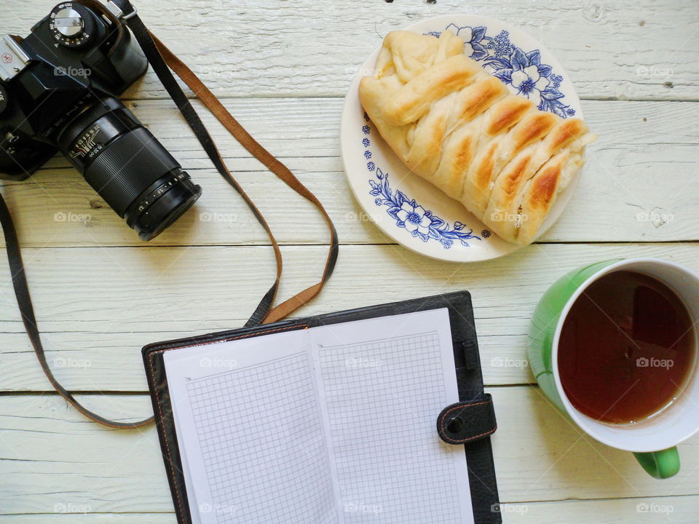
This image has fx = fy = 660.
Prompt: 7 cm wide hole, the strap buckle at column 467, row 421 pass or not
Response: yes

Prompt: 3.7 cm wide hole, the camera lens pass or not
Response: no

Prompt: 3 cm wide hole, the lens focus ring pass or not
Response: no

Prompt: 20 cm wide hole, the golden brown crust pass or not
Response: yes

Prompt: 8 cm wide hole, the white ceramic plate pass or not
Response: no

